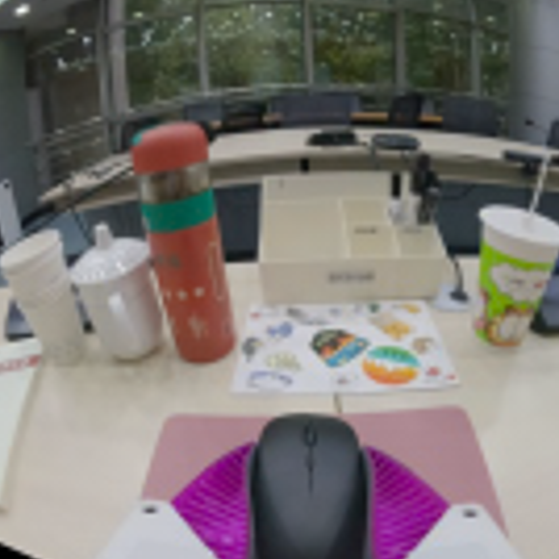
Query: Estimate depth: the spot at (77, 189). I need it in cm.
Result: 143.7 centimetres
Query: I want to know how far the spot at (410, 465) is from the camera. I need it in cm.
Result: 23.0 centimetres
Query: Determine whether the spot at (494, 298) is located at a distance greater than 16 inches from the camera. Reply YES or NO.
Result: NO
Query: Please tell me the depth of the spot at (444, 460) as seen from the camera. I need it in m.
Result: 0.228 metres
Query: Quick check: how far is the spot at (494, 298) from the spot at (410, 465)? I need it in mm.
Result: 176 millimetres
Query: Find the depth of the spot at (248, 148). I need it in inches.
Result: 62.9 inches
